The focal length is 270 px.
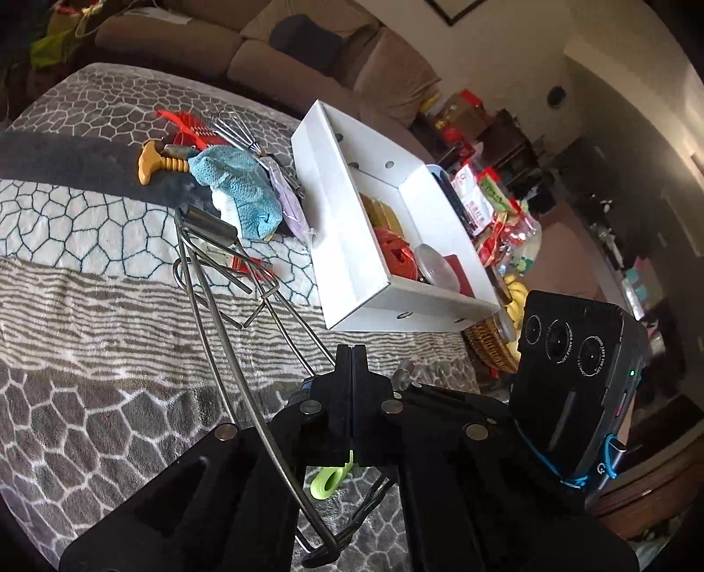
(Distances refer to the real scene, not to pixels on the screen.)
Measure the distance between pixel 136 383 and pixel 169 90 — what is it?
47.5 cm

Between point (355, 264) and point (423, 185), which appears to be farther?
point (423, 185)

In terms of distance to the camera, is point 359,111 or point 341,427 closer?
point 341,427

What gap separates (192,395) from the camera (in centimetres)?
16.5

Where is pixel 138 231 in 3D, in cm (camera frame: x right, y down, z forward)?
(-19.6, -4.8, 19.2)

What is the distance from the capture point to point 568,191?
7.503 ft

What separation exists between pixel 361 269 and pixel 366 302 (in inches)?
1.26

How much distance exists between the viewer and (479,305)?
35.6 cm

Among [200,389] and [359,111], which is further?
[359,111]

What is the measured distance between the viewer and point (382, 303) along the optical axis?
0.261 metres

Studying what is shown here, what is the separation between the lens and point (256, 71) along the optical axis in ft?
2.338

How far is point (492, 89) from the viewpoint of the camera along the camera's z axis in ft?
5.585

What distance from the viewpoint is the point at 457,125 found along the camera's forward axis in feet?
5.905

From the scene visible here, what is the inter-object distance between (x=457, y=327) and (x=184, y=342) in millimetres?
409

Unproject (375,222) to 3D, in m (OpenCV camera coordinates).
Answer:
(0.033, -0.080, 0.351)

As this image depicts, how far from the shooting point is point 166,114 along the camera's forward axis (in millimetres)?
261

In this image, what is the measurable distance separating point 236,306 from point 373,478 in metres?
0.214

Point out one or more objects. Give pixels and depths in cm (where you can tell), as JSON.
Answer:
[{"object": "teal cloth", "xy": [238, 185], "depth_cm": 21.6}, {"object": "open white box", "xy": [348, 247], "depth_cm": 27.6}, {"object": "whisk", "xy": [238, 132]}]
